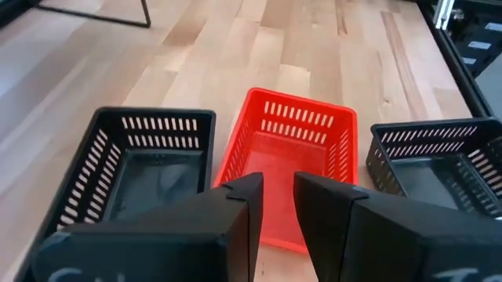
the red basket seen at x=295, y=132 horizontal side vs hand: right
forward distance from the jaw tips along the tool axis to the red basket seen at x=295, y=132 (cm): 19.1
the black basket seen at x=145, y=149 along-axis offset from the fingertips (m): 0.160
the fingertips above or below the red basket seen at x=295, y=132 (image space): below
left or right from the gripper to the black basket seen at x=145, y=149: left
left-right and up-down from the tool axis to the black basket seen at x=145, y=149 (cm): left 12.8, then down 4.5
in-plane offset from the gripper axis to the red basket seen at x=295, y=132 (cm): right 3.9, then down 3.5
